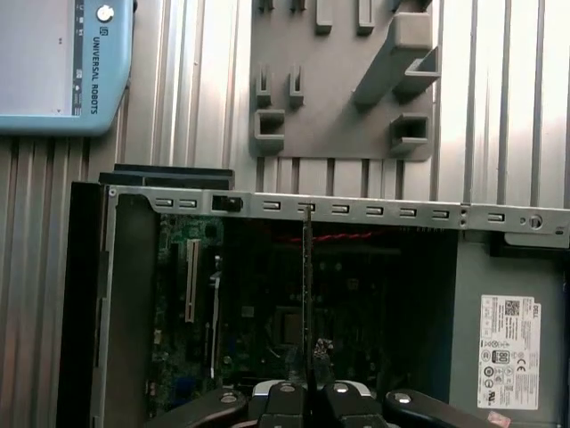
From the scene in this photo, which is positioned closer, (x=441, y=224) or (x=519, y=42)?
(x=441, y=224)

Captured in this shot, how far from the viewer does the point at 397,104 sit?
1.297 ft

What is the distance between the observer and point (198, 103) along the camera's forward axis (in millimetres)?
398

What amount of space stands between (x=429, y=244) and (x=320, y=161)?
0.522 feet

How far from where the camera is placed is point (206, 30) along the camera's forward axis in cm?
39.9

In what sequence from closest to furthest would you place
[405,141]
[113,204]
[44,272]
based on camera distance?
[113,204] < [405,141] < [44,272]

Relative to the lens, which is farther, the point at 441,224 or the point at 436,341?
the point at 436,341

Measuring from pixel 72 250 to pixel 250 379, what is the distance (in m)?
0.235

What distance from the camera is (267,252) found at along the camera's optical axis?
382 millimetres

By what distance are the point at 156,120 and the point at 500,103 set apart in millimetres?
395

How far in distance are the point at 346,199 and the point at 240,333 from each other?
22.3 cm

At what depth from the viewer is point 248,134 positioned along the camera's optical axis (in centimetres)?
39.7

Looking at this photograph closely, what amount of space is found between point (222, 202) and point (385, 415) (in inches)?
6.11

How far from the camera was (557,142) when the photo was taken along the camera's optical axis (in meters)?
0.403

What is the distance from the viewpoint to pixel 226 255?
1.227 ft

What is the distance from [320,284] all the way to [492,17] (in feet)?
1.206

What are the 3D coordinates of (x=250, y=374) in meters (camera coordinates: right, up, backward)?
(-0.036, -0.168, -0.378)

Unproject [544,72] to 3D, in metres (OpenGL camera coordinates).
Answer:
(0.303, 0.170, -0.405)

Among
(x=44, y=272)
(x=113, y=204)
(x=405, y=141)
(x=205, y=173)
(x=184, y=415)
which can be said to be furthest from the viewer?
(x=44, y=272)

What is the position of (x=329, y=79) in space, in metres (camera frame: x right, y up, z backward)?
(0.052, 0.156, -0.394)

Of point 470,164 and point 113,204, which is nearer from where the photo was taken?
point 113,204

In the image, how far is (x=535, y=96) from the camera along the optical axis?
0.404 metres

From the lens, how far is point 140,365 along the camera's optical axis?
1.115 ft
